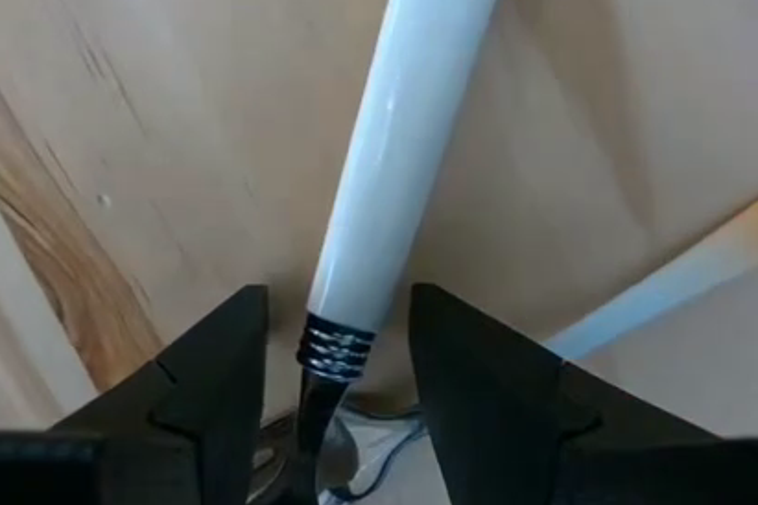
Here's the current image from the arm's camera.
Input: Quick one: tapping the white-handled utensil at x=410, y=131 to move it farther from the orange-tipped handle at x=733, y=249. right or left side, as seen in the image?
Output: right
Input: If your gaze crosses the photo side to side and lands on the orange-tipped handle at x=733, y=249 later than the white-handled utensil at x=410, y=131, which edge is it heading toward, left or right?
Output: right
Input: Ranking the objects by how close they appear to the image's bottom edge, closest first, does the orange-tipped handle at x=733, y=249 rank above the white-handled utensil at x=410, y=131?
Output: yes
